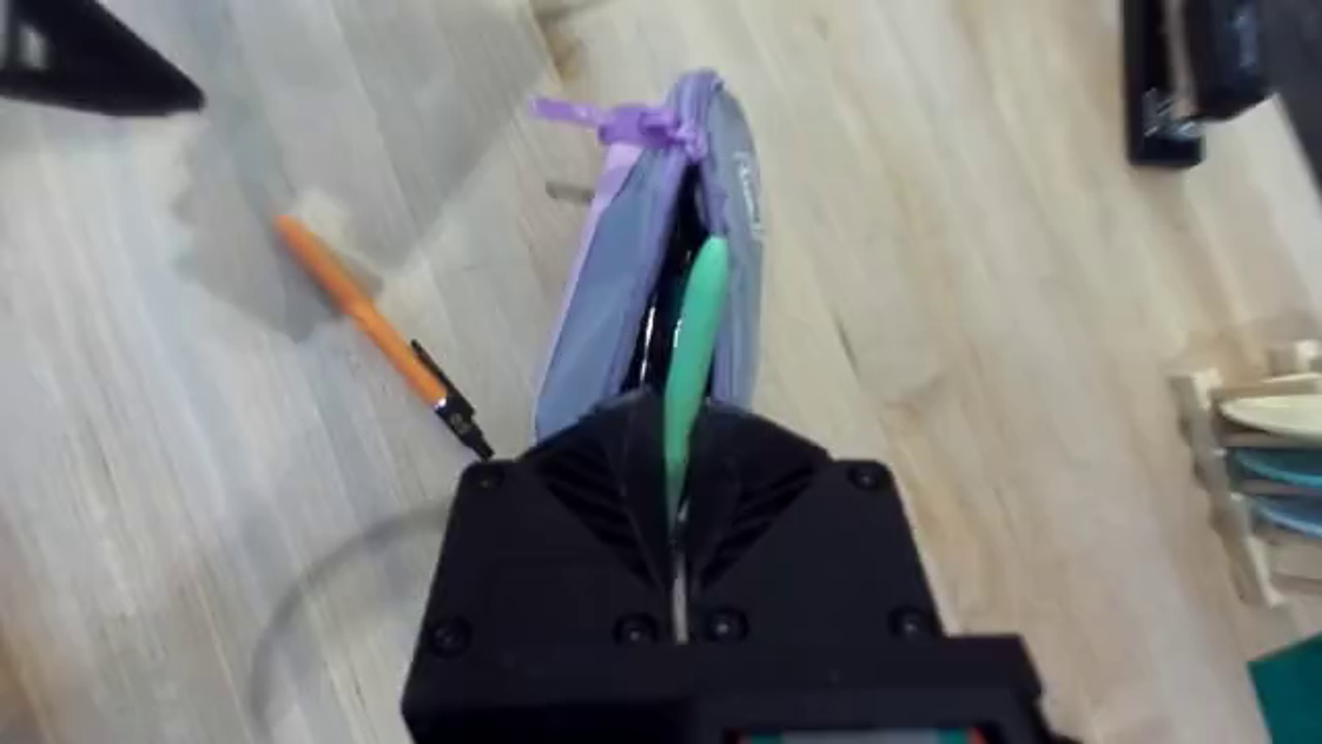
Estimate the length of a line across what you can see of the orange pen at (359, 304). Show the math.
Physical size ≈ 14.3 cm
Edge pixels: (282, 218), (491, 450)
Size in pixels = √((491 - 282)² + (450 - 218)²) = 312 px
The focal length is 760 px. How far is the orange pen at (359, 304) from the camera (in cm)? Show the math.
Depth = focal length × physical size / size in pixels = 760 × 14.3 / 312 = 34.8 cm
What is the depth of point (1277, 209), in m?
0.45
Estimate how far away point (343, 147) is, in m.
0.36
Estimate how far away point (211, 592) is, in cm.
32.8
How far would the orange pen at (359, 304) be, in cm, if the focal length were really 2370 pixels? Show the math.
Depth = focal length × physical size / size in pixels = 2370 × 14.3 / 312 = 108.6 cm
